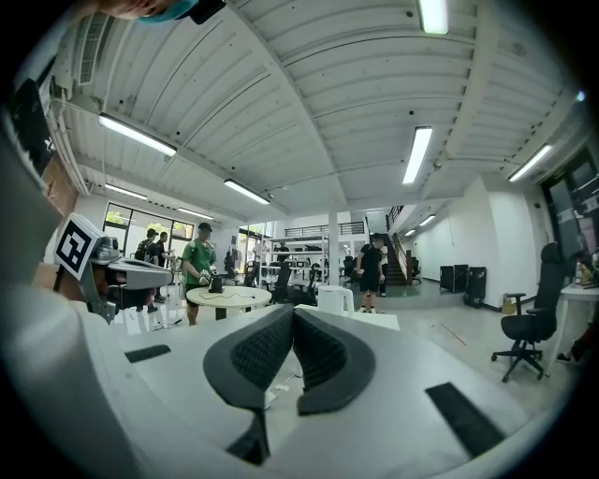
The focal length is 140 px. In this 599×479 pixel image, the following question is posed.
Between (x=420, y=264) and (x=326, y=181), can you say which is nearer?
(x=326, y=181)

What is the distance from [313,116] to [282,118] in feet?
1.193

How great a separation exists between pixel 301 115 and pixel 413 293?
4.573 m

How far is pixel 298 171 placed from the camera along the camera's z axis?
2406mm

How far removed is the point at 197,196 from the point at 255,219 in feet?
6.552

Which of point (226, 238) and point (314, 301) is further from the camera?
point (226, 238)

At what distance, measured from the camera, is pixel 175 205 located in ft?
12.034

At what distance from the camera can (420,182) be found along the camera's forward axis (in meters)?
2.305

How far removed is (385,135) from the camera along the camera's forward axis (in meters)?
1.424

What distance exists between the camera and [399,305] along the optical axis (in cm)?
275.5

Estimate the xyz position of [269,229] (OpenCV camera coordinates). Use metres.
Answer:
(-1.114, -0.406, 5.234)

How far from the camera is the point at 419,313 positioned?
2117 mm

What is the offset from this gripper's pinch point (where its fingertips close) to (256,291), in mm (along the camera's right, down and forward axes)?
(-505, 575, 1530)

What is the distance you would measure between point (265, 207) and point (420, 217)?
205.01 inches

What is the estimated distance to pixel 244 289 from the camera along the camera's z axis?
5.535 ft

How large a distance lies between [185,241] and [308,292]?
521.7 cm

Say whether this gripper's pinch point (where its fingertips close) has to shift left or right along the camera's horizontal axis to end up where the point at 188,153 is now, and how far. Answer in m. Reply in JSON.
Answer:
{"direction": "left", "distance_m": 1.705}

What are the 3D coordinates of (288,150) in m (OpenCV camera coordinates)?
(-0.147, -1.352, 1.892)

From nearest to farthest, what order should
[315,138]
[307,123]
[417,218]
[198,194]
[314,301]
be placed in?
[307,123] < [315,138] < [314,301] < [198,194] < [417,218]

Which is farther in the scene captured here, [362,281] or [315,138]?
[362,281]

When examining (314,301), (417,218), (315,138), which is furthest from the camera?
(417,218)

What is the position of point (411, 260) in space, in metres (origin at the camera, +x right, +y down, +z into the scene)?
(3.801, 0.680, 3.984)

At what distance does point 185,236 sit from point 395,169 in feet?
22.440

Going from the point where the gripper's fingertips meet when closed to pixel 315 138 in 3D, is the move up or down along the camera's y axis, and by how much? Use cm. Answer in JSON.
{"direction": "up", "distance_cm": 128.8}

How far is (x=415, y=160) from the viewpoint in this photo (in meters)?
1.316

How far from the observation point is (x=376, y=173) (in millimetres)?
2285

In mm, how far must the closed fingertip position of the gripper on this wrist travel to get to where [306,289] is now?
3036
